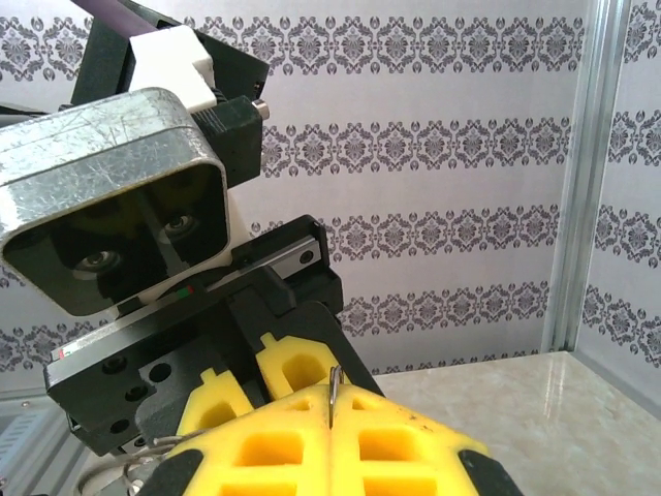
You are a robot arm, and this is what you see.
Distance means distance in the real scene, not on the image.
Euclidean distance pixel (312,362) to pixel (518,124):
61.7 centimeters.
3D distance between pixel (472,286) and pixel (500,211):
13.2 centimeters.
pixel (312,362) or pixel (231,31) farther away:
Pixel (231,31).
depth at pixel (259,189):
58.5 centimeters.
pixel (146,359)–pixel (259,189) distance:
48.3 centimeters.
